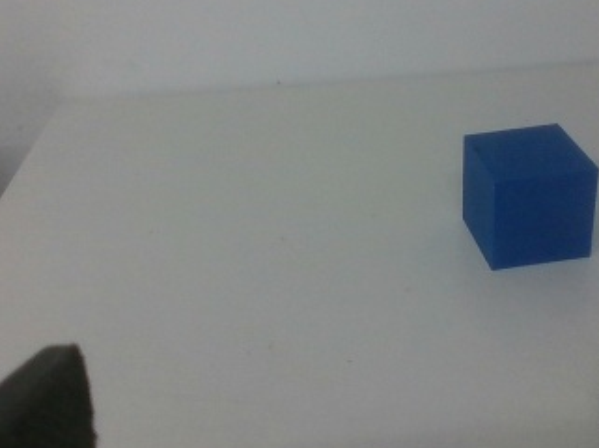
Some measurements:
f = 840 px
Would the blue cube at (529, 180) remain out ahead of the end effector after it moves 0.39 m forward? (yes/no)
No.
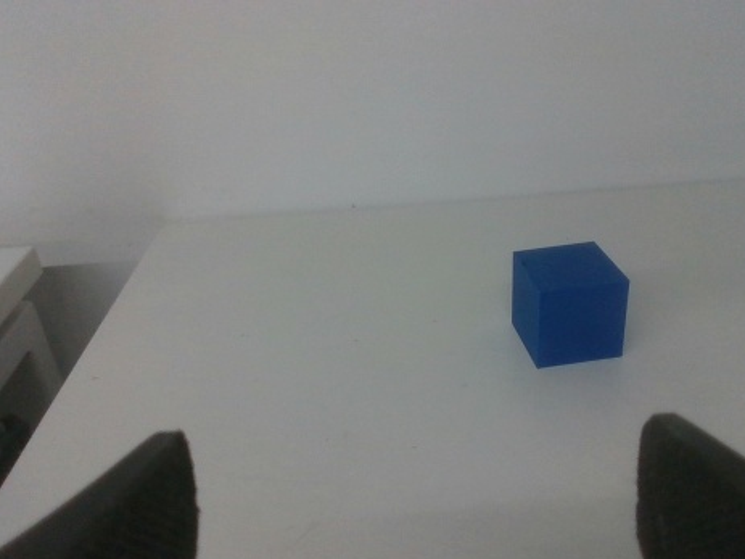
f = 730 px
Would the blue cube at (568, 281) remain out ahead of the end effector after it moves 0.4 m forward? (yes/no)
No.
